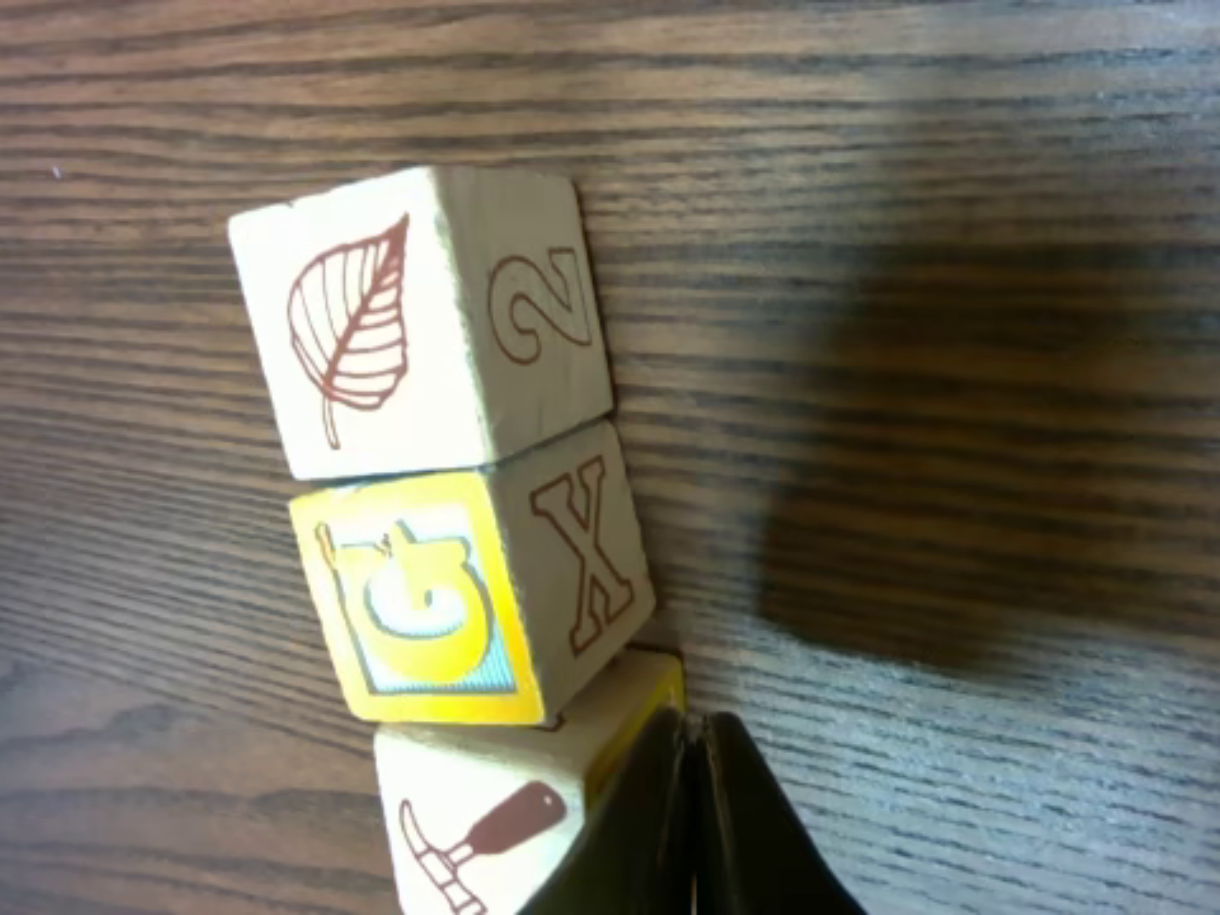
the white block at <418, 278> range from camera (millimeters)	82
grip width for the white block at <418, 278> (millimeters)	39
